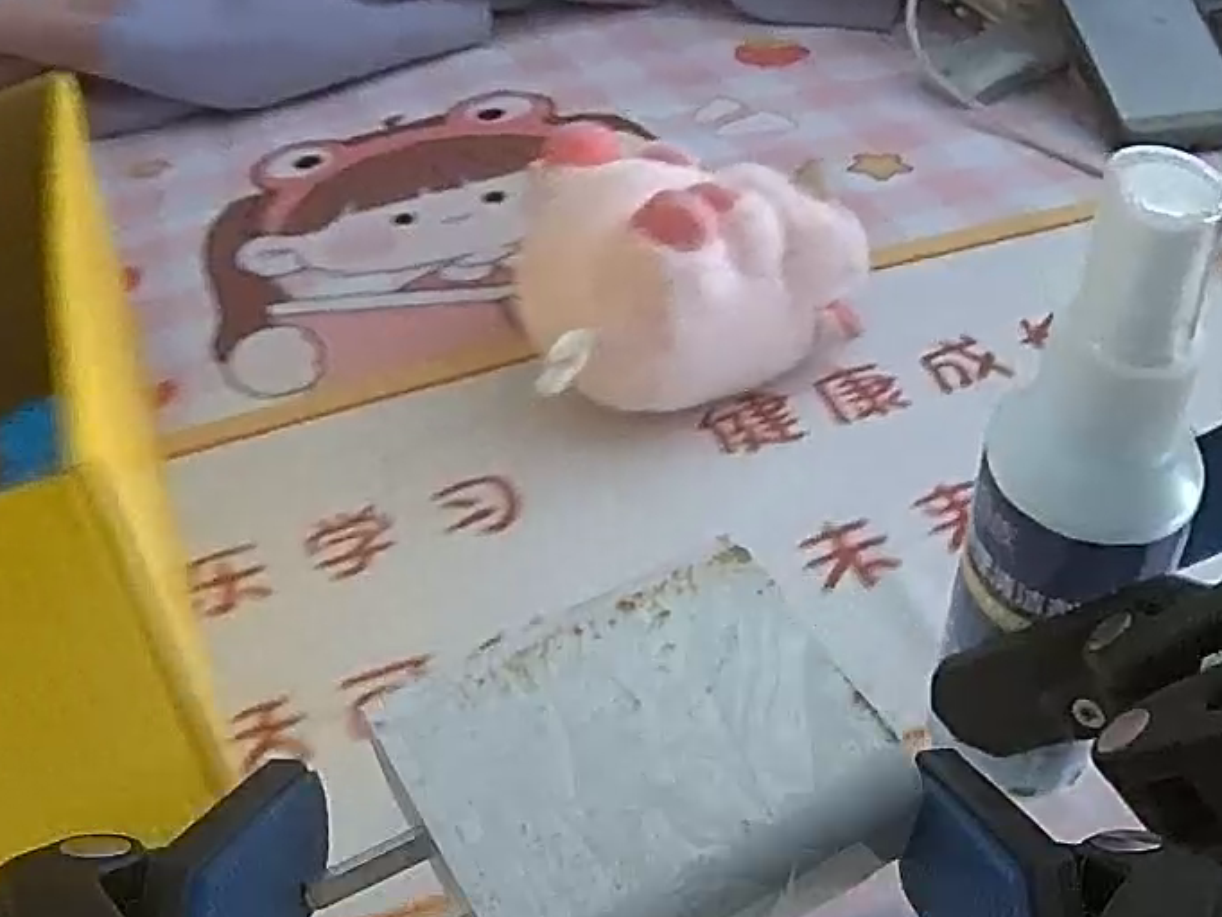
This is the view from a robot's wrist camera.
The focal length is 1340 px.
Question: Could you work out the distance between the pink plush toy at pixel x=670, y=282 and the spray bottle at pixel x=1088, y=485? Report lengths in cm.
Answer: 19.3 centimetres.

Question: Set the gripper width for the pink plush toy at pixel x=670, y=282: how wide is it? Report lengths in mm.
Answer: 70 millimetres.

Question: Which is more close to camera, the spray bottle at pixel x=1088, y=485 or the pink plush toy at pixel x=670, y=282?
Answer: The spray bottle.

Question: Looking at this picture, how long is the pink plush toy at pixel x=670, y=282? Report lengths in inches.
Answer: 4.2 inches.

